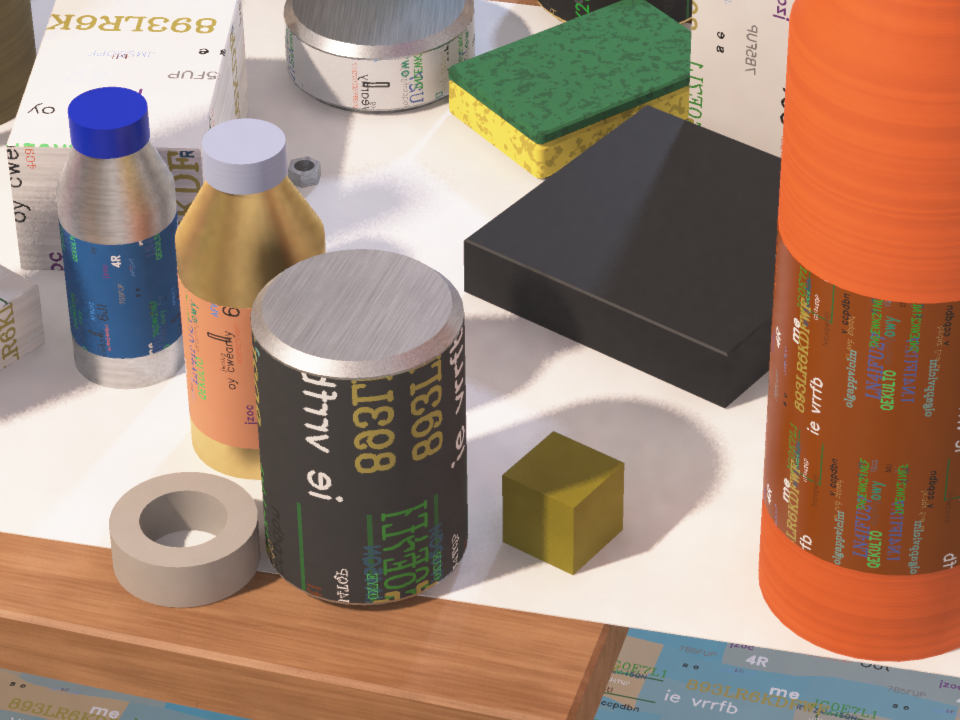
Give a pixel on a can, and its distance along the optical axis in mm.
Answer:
(377, 50), 1366 mm

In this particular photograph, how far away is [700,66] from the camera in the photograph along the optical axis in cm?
131.9

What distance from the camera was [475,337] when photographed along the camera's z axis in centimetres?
125.4

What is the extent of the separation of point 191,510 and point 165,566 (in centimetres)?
4.4

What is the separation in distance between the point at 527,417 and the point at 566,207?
10.9 cm

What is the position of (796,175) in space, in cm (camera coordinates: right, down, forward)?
(10.2, -5.9, 101.0)

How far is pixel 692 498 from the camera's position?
1.173 m

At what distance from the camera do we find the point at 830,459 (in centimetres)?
105.6

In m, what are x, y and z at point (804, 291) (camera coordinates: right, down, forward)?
(0.106, -0.022, 1.028)

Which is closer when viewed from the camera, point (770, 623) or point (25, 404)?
point (770, 623)

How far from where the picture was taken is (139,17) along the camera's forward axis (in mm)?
1335

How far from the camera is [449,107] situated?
1.383 m

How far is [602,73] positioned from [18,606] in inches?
15.23

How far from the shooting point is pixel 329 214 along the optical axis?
1325 mm

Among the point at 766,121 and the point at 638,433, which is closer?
the point at 638,433

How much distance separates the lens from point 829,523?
3.516 feet

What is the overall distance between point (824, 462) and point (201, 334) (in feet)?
0.791

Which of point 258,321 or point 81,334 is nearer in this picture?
point 258,321

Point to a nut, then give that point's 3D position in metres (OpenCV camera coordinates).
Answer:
(304,171), at (-0.075, -0.080, 1.339)
